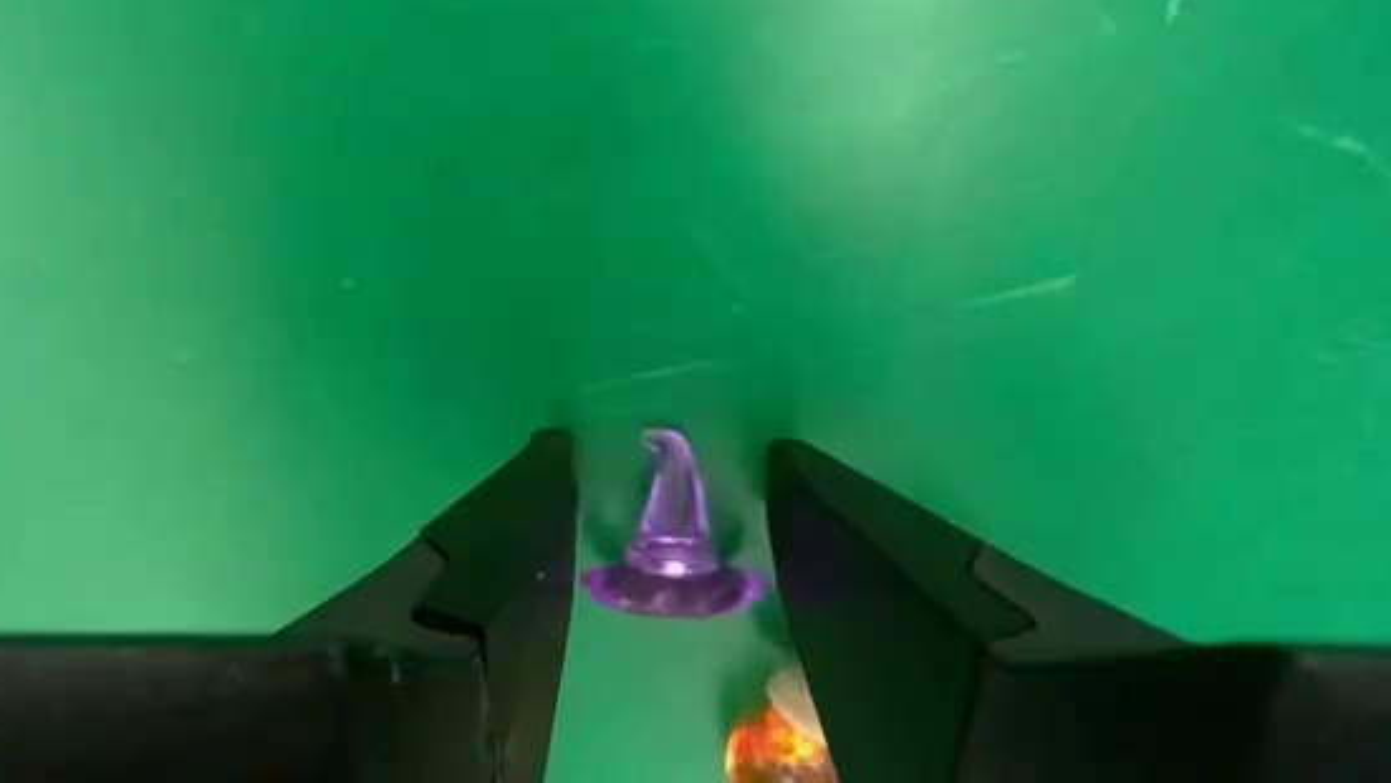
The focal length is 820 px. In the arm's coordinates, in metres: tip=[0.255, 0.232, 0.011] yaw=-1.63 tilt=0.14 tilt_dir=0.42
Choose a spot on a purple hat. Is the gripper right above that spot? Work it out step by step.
Purple hat: at (667, 536)
Going straight down, the gripper lands at: (673, 470)
Gap right in the image ≈ -0.002 m
Gap up in the image ≈ -0.006 m
Image right, in the arm's axes = (cos(yaw), sin(yaw)) = (cos(-1.63), sin(-1.63)) = (-0.059, -0.998)
Image up, in the arm's axes = (-sin(yaw), cos(yaw)) = (0.998, -0.059)
Move = gap right * image right + gap up * image up = -0.002 * (-0.059, -0.998) + (-0.006) * (0.998, -0.059) = (-0.006, 0.002) m
Goal = tip + move = (0.255, 0.232) + (-0.006, 0.002) = (0.249, 0.234) m
Length of the move = sqrt((-0.006)^2 + 0.002^2) = 0.006 m
Lined up (within 0.02 m)? 0.006 < 0.02, so yes
